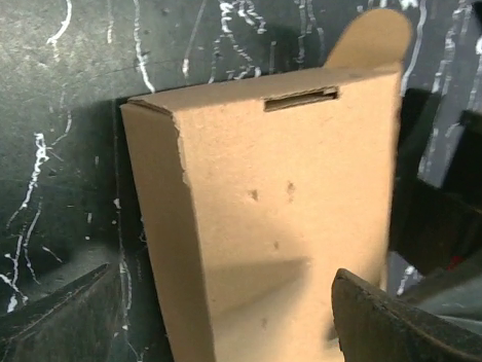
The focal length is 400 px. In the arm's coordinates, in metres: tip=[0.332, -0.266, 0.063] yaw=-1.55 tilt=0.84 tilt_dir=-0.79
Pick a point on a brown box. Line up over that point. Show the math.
Brown box: at (264, 174)
Where the gripper would land: (224, 277)
Gap right in the picture ≈ 0.009 m
Gap up in the picture ≈ 0.039 m
Picture right, in the arm's axes = (cos(yaw), sin(yaw)) = (cos(-1.55), sin(-1.55)) = (0.021, -1.000)
Picture up, in the arm's axes = (-sin(yaw), cos(yaw)) = (1.000, 0.021)
Move = gap right × picture right + gap up × picture up = 0.009 × (0.021, -1.000) + 0.039 × (1.000, 0.021) = (0.039, -0.008) m
Goal = tip + move = (0.332, -0.266) + (0.039, -0.008) = (0.371, -0.274) m
Distance to move = √(0.039² + (-0.008)²) = 0.040 m
Lined up to begin with (within 0.02 m)? 0.040 ≥ 0.02, so no
